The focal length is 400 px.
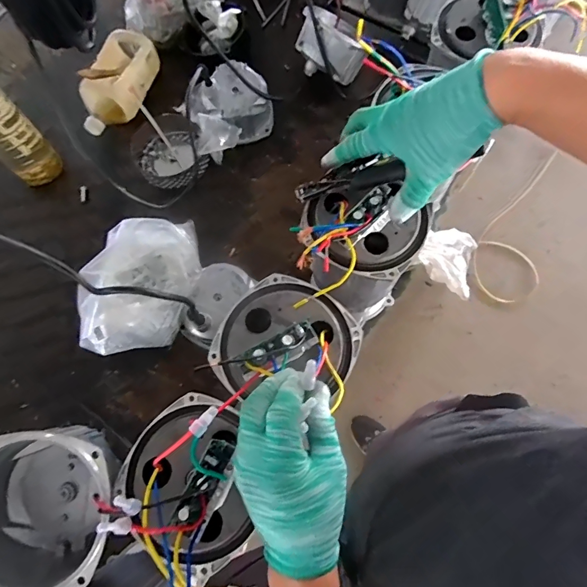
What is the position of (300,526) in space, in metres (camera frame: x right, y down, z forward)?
(0.005, 0.167, 0.284)

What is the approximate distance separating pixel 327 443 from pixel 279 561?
0.315 ft

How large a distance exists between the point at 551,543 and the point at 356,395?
1175 millimetres

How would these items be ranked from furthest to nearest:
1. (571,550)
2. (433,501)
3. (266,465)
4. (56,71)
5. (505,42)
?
(56,71) → (505,42) → (433,501) → (266,465) → (571,550)

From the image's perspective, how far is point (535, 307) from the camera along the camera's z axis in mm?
1473

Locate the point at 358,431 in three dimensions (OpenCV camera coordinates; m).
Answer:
(0.211, 0.448, 1.286)

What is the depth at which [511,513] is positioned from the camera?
25.6 centimetres

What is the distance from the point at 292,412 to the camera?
292mm

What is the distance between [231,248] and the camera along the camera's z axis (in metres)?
0.68

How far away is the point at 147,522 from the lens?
1.052 ft

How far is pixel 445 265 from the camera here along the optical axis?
4.413 ft

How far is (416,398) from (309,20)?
1.17 metres

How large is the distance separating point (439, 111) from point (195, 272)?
0.39m

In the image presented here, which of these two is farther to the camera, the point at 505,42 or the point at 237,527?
the point at 505,42

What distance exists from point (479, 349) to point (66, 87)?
144.7 centimetres

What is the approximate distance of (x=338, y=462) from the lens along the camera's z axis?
0.31 metres

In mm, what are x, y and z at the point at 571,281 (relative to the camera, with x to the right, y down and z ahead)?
(1039, -46, 1478)

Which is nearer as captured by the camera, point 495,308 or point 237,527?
point 237,527

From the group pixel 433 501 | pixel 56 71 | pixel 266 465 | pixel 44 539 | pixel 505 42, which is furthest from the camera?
pixel 56 71

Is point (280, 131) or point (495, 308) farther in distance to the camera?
point (495, 308)

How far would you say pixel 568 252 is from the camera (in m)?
1.47

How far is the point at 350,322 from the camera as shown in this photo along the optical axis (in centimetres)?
40.0

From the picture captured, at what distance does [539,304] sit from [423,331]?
1.466 feet
